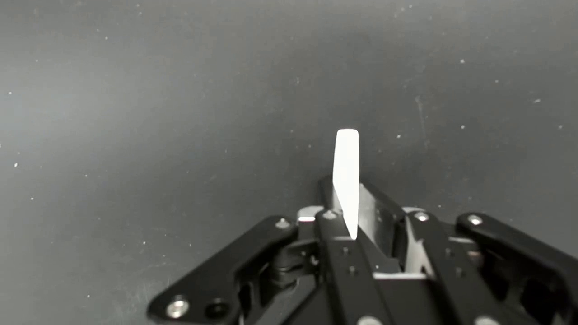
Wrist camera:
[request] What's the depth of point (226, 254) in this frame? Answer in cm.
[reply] 10.3 centimeters
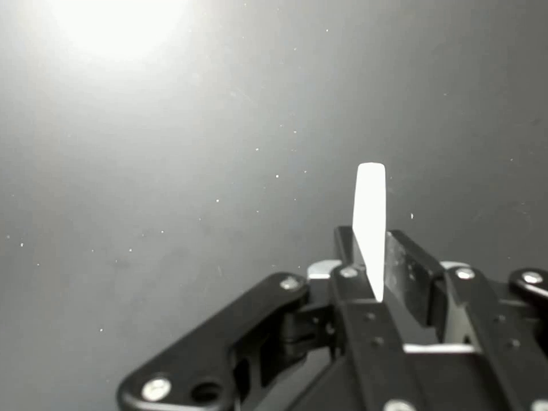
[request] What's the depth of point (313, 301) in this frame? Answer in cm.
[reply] 12.2 centimeters
